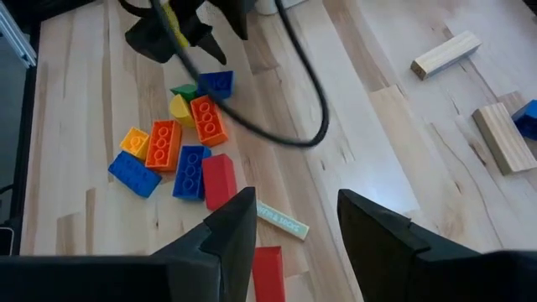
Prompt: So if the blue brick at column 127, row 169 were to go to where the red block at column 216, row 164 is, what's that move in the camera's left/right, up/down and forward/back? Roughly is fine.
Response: right by 12 cm; up by 1 cm; back by 3 cm

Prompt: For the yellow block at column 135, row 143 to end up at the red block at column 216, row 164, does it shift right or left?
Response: right

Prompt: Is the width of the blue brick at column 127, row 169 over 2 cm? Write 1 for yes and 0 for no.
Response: 1

